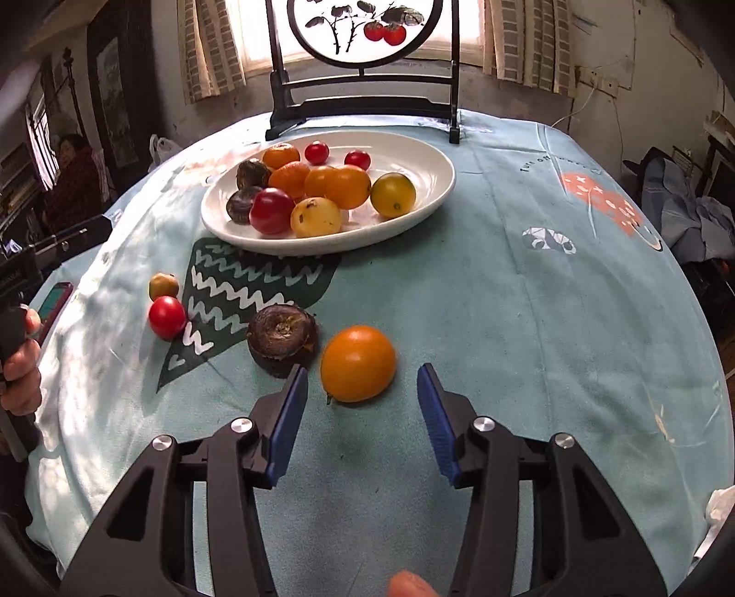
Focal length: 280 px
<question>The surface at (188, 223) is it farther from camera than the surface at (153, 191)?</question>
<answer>No</answer>
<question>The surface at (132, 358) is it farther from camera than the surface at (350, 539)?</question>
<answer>Yes</answer>
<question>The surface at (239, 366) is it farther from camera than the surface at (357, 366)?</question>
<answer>Yes</answer>
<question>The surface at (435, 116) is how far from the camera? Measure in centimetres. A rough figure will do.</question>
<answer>43 cm</answer>
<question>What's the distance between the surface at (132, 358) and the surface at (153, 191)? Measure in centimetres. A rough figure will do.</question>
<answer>35 cm</answer>
